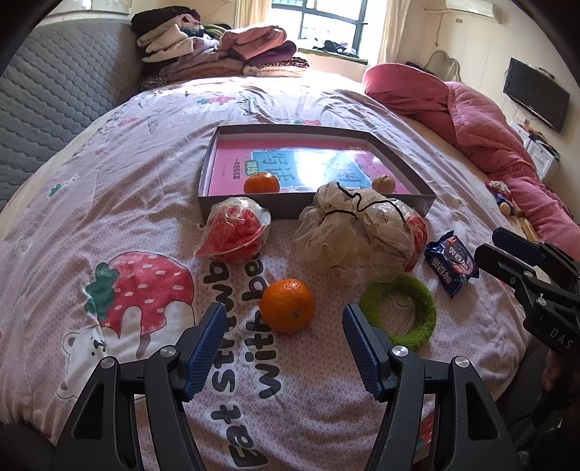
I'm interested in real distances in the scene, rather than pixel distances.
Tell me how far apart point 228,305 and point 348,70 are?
3212 millimetres

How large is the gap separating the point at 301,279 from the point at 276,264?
0.087 ft

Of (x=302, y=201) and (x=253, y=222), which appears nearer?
(x=253, y=222)

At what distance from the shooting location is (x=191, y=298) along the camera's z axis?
0.550 feet

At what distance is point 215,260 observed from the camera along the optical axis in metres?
0.19

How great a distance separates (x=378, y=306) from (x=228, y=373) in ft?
0.41

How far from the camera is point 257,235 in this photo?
0.17m

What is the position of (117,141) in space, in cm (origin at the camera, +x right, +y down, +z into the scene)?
(-37.9, -23.9, 35.0)

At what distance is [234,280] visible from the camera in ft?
0.60

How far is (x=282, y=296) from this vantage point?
154 mm

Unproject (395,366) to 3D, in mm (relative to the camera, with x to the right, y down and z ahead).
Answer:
(41, 44, 68)

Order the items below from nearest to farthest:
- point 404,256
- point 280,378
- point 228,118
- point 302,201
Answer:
point 280,378, point 404,256, point 302,201, point 228,118

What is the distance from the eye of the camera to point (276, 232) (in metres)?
0.22

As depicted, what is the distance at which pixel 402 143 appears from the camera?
18.58 inches

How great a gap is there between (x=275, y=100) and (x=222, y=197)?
0.52 meters

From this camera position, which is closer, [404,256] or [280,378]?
[280,378]

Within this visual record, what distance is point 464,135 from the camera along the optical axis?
495mm

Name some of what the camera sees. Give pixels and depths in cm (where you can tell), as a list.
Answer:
- shallow grey box (362, 158): 36.1 cm
- cream mesh pouf (348, 232)
- bedspread (109, 181): 25.8 cm
- loose orange (287, 305): 15.2 cm
